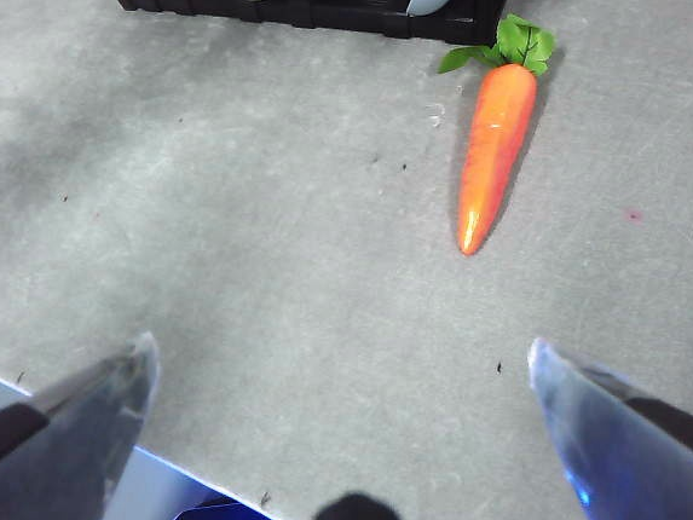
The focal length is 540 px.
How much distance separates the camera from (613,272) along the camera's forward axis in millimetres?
340

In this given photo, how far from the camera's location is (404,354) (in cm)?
35.1

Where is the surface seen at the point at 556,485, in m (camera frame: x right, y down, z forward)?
(0.115, 0.123, 0.301)

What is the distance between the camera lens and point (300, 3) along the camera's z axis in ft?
1.575

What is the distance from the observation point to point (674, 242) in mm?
339

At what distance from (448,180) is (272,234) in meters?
0.136

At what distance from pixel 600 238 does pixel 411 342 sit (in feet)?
0.454

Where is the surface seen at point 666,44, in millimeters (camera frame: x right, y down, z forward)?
(236, -160, 400)

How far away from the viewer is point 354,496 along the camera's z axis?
0.323 m

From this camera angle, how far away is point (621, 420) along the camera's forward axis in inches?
3.90

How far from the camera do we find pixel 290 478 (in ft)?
1.104

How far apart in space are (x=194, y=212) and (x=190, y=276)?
0.186ft

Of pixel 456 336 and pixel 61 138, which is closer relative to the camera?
pixel 456 336

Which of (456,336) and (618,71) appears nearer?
(456,336)

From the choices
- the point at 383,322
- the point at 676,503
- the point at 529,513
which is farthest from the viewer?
the point at 383,322

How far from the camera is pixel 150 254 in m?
0.431

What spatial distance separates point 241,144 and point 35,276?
0.200 m

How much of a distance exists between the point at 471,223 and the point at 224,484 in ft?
0.750

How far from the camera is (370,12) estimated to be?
46.0cm

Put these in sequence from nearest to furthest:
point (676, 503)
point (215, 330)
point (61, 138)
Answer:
point (676, 503) → point (215, 330) → point (61, 138)

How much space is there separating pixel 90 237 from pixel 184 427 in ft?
0.618

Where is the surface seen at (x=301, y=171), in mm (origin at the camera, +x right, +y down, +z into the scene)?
(-35, -71, 430)

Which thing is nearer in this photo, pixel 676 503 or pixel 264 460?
pixel 676 503
